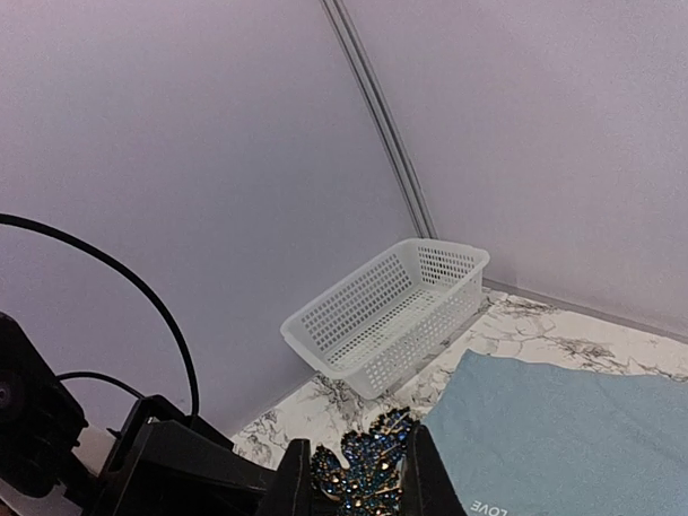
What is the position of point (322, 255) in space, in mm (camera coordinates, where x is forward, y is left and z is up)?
(775, 43, 5)

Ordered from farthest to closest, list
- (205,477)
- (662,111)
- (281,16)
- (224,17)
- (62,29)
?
(281,16) > (224,17) > (62,29) > (662,111) > (205,477)

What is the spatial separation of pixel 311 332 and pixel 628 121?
0.647m

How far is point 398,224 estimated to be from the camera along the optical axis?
0.860 meters

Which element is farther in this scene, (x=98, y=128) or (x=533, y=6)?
(x=98, y=128)

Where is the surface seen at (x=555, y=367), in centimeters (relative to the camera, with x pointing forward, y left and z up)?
(49.4, -30.7, -15.9)

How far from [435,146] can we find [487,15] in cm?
29.3

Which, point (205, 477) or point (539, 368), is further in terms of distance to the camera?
point (539, 368)

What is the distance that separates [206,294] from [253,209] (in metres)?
0.176

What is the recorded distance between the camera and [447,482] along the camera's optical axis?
66 mm

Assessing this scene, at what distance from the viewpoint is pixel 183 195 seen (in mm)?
620

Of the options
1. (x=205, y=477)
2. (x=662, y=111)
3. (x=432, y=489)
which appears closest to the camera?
(x=432, y=489)

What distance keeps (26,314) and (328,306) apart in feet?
1.884

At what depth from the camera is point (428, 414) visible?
0.526 m

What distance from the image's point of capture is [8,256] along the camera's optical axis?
47.4cm

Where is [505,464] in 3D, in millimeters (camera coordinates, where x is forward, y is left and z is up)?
(402, -198, -252)

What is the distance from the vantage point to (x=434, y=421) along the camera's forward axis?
511 millimetres

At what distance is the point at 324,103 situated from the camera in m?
0.723

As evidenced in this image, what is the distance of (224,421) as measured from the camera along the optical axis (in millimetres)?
717

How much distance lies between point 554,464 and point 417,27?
674mm

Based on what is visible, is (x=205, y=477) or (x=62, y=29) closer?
(x=205, y=477)

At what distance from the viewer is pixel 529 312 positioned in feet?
2.051

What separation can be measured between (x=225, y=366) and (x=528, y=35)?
29.46 inches
